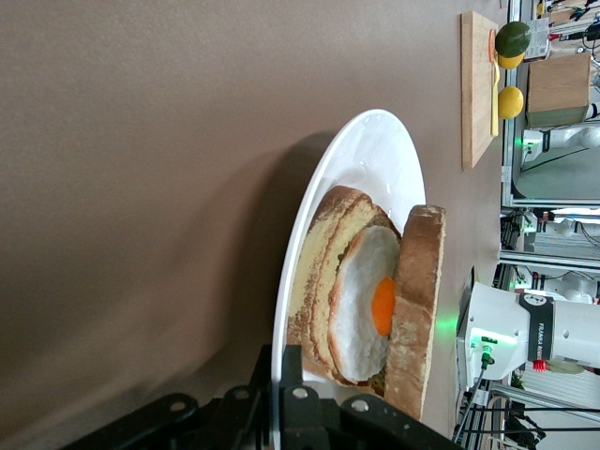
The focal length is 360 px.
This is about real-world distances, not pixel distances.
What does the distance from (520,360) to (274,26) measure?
77.9cm

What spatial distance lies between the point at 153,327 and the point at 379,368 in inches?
5.27

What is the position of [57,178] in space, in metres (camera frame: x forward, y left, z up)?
(0.096, 0.065, 0.013)

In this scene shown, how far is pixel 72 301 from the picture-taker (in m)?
0.10

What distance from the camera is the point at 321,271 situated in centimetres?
17.5

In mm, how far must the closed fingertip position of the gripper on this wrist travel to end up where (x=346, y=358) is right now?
39

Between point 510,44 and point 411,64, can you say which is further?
point 510,44

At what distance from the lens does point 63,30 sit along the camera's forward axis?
0.10m

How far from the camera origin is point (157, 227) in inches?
4.82

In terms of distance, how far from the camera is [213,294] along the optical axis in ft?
0.48

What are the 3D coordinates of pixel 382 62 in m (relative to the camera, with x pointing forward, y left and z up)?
(0.281, -0.061, 0.130)

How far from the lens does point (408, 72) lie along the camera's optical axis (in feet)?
1.11

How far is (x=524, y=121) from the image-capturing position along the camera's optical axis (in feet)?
7.88

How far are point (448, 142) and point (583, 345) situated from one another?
461 mm

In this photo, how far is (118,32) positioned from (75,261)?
68 mm

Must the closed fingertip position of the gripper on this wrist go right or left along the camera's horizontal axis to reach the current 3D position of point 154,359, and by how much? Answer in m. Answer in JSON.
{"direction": "left", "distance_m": 0.041}

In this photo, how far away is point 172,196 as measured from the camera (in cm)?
12.7

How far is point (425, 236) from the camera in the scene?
0.584ft

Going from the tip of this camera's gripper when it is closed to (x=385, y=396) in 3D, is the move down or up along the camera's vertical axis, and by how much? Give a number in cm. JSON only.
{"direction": "down", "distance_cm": 2.0}

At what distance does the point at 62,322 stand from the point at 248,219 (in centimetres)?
8.1

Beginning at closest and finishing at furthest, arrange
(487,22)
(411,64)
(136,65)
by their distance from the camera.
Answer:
1. (136,65)
2. (411,64)
3. (487,22)

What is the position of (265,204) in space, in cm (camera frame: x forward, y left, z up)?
(17.0, 1.7, 1.1)

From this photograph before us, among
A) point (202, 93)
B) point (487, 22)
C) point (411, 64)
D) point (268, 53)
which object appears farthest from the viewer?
point (487, 22)

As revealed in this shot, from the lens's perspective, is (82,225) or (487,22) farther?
(487,22)

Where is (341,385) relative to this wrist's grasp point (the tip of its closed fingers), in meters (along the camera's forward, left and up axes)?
(0.041, -0.032, -0.027)

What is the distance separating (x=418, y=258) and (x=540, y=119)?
2837 mm

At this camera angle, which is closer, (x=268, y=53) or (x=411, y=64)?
(x=268, y=53)
